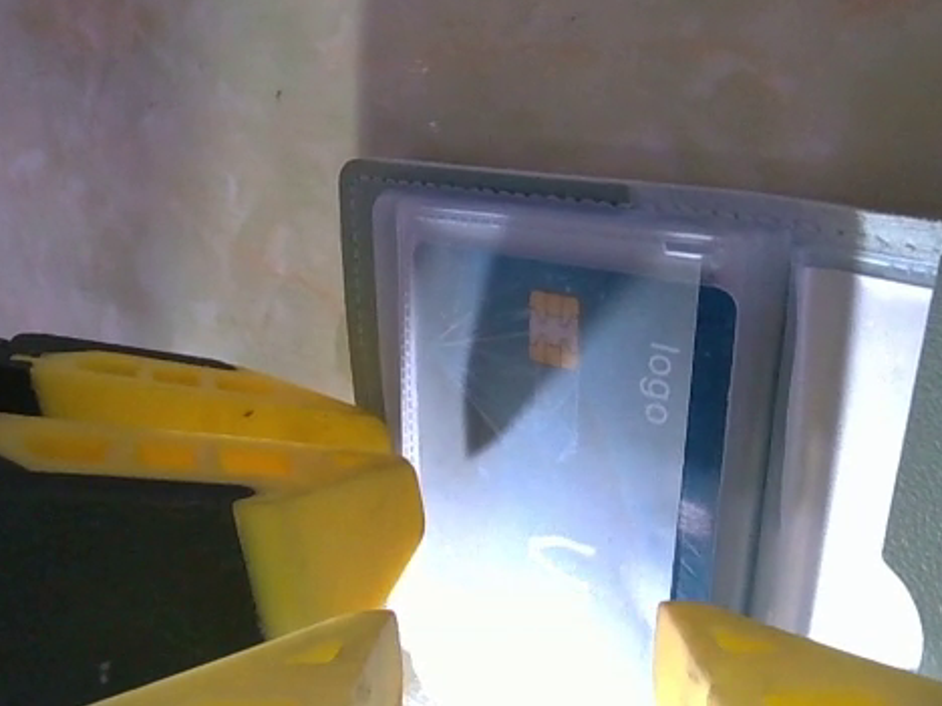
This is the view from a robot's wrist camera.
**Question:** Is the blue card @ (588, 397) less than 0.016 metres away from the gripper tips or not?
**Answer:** No

